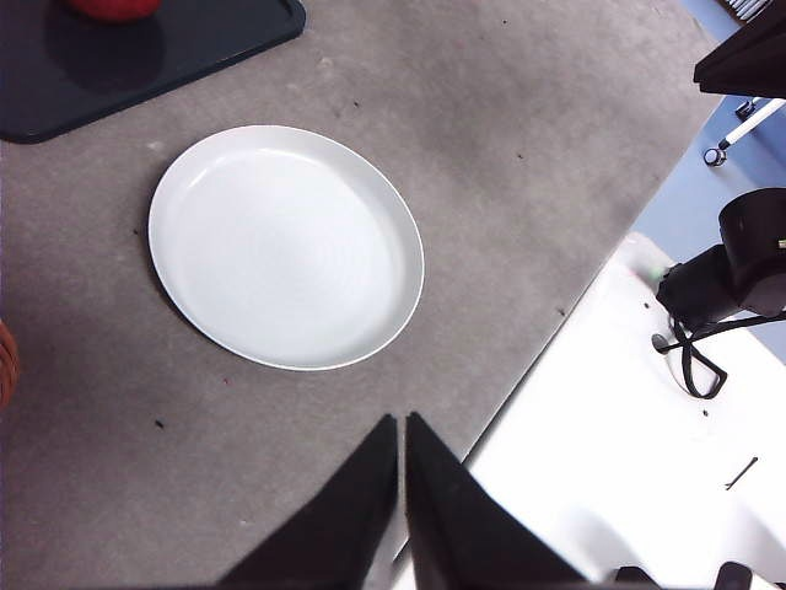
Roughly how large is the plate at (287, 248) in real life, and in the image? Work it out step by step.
Actual size ~ 18.7 cm
Edges: (160, 184), (413, 311)
Size in pixels = sqrt((413 - 160)**2 + (311 - 184)**2) = 283 px
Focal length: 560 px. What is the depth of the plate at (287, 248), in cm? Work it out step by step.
Distance from the camera = focal length * actual size / size in pixels = 560 * 18.7 / 283 = 37.0 cm
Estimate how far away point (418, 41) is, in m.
0.551
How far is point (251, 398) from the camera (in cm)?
34.1
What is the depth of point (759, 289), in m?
0.452
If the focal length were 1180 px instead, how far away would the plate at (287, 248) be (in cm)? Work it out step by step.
Distance from the camera = focal length * actual size / size in pixels = 1180 * 18.7 / 283 = 78.0 cm
